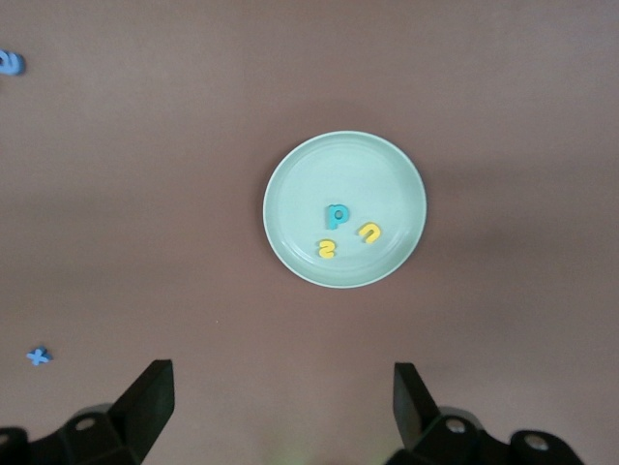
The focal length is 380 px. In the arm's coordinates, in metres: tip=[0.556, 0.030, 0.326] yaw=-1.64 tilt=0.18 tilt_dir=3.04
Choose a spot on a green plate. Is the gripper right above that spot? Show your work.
Green plate: at (344, 181)
Going straight down, the gripper lands at: (301, 205)
Error right in the picture ~ 0.054 m
Error up in the picture ~ 0.030 m
Picture right, in the arm's axes = (cos(yaw), sin(yaw)) = (cos(-1.64), sin(-1.64)) = (-0.069, -0.998)
Picture up, in the arm's axes = (-sin(yaw), cos(yaw)) = (0.998, -0.069)
Move = error right * picture right + error up * picture up = 0.054 * (-0.069, -0.998) + 0.030 * (0.998, -0.069) = (0.026, -0.056) m
New position = tip + move = (0.556, 0.030) + (0.026, -0.056) = (0.582, -0.026) m
Length of the move = sqrt(0.026**2 + (-0.056)**2) = 0.062 m
Lined up (within 0.02 m)? 0.062 >= 0.02, so no
